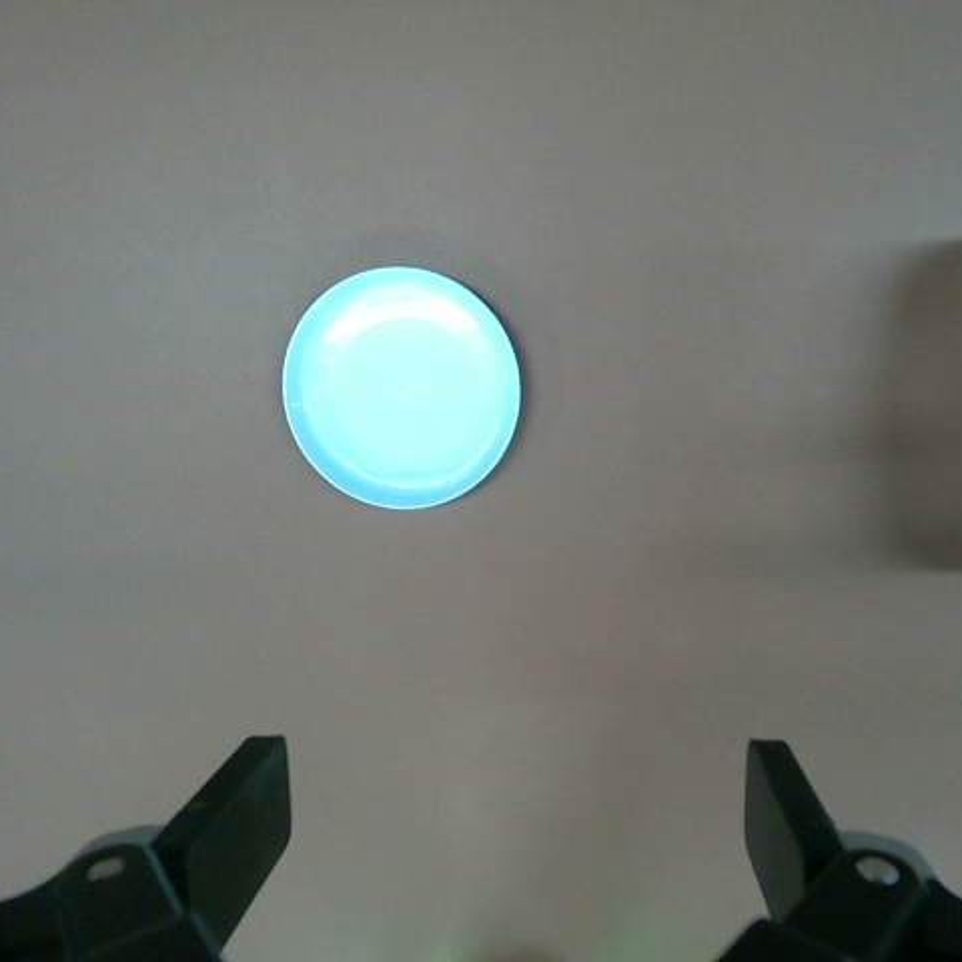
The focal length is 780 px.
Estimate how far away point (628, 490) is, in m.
0.62
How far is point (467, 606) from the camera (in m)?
0.64
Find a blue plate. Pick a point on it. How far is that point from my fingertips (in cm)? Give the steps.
Where the fingertips would meet: at (516, 783), depth ≈ 16.4 cm
Blue plate: at (401, 369), depth ≈ 60.2 cm
Forward = object depth - fingertip depth = 60.2 - 16.4 = 43.8 cm
Right of the fingertips ≈ -11.6 cm
Down from the fingertips ≈ -15.5 cm
Total distance = √(forward² + right² + down²) = √(43.8² + (-11.6)² + (-15.5)²) = 47.9 cm
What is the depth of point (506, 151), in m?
0.58
